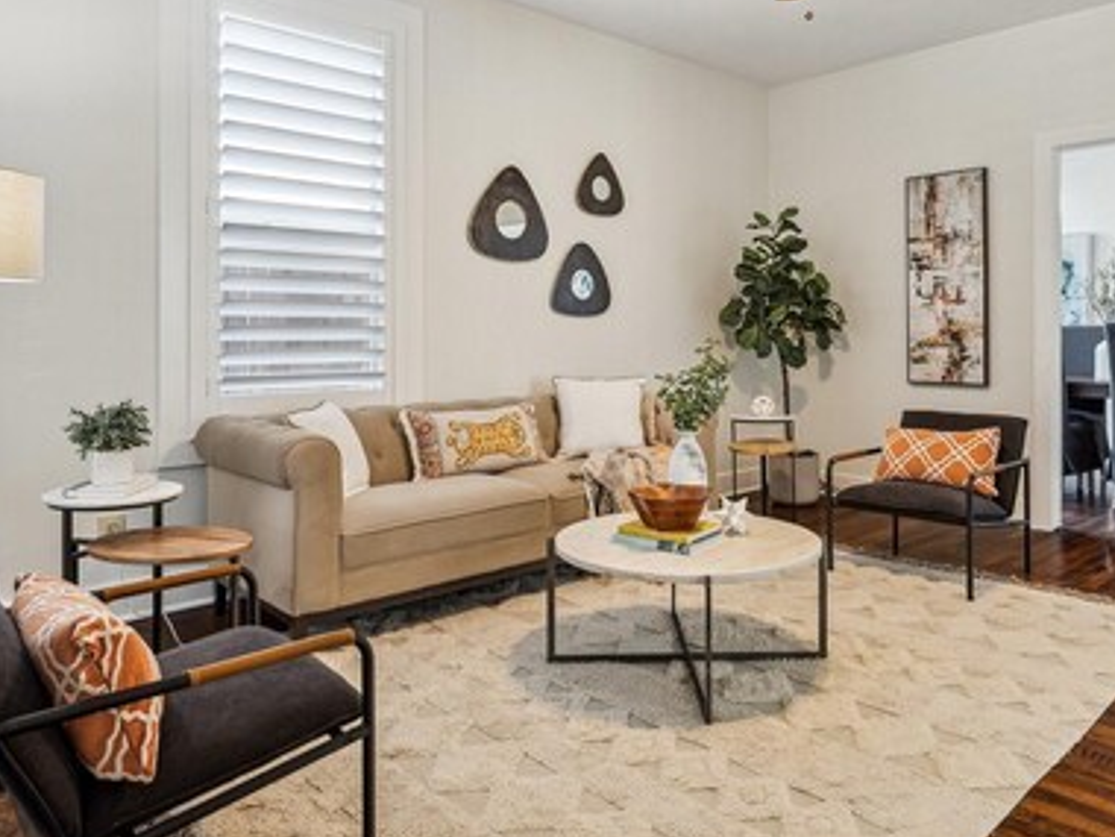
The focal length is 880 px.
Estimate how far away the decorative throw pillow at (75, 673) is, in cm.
158.5
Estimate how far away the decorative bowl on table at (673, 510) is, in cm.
301.8
